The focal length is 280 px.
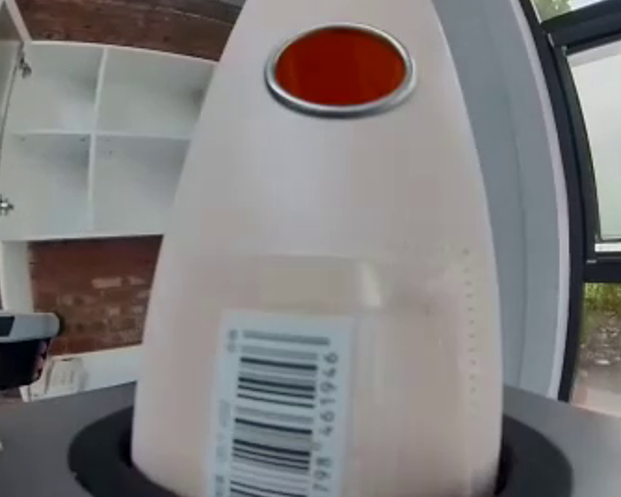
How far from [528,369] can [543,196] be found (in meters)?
0.516

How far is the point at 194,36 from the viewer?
1133 millimetres

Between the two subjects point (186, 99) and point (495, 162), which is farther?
point (186, 99)

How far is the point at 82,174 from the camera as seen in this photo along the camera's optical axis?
2.872 ft

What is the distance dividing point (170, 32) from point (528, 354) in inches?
76.72

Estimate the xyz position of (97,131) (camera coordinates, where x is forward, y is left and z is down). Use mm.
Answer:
(723, 674, -358)

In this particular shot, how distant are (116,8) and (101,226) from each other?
1042mm

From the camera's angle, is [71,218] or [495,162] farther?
[71,218]

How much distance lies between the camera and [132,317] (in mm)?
1060

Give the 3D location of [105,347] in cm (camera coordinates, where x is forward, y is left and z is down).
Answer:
(99.5, 84.7, 41.4)

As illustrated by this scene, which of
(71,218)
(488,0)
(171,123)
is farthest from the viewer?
(171,123)

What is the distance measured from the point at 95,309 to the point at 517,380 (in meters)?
1.537

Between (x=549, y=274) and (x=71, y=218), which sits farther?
(x=71, y=218)

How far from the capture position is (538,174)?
628mm

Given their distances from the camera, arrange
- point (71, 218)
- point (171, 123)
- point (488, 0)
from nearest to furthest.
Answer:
point (488, 0)
point (71, 218)
point (171, 123)

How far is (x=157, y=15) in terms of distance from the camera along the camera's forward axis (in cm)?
101.9

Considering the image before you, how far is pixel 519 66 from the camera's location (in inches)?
23.74

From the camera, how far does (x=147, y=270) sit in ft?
3.588

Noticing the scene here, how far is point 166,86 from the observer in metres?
1.010

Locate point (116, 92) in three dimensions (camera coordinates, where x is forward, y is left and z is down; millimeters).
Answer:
(914, 793, -618)

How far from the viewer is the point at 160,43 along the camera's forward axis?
41.37 inches

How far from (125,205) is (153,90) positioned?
501mm

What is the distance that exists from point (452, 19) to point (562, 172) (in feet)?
2.148
